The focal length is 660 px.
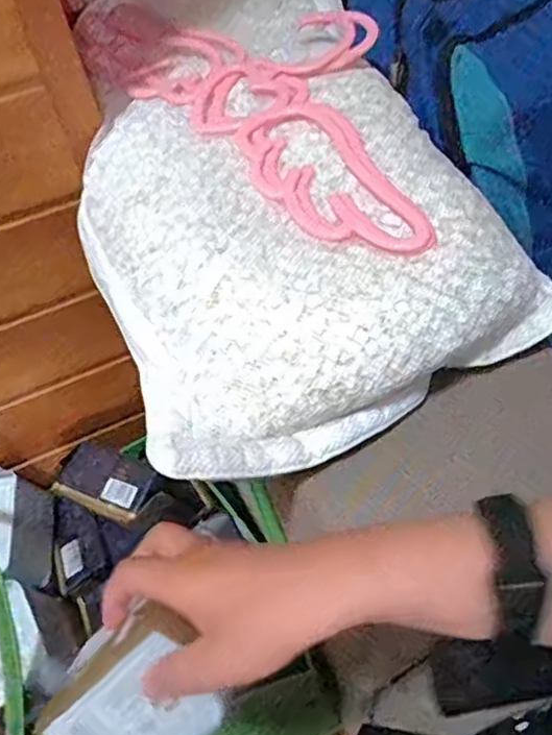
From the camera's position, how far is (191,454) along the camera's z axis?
1.172 feet

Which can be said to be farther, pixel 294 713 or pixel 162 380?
pixel 294 713

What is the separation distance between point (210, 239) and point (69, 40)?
0.634 ft

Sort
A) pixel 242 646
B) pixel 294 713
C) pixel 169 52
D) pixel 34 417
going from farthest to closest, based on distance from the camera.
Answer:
pixel 34 417, pixel 294 713, pixel 169 52, pixel 242 646

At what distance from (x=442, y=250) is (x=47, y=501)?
1.899 feet

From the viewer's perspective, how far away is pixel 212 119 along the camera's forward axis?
50.3cm

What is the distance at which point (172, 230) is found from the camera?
0.426m

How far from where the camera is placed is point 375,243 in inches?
16.24

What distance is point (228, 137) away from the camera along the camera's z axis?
484mm

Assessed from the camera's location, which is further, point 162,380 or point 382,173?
point 382,173

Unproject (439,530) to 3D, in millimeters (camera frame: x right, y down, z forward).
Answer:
(76, 75, 305)

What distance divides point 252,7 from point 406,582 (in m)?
0.567

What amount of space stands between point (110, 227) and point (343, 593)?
0.976 ft

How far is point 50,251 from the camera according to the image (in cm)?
67.8

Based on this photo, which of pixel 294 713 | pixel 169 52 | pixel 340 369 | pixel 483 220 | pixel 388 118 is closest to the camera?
pixel 340 369

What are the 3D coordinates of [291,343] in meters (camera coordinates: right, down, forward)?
(0.009, -0.014, 0.375)

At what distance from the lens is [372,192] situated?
440 millimetres

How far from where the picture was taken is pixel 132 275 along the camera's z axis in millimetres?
437

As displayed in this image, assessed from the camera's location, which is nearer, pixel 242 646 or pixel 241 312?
pixel 242 646

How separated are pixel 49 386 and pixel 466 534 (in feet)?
1.770

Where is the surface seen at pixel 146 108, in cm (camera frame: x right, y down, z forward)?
(-10.1, -20.3, 52.1)

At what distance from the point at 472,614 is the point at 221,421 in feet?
0.559

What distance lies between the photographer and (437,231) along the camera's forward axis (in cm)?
41.2
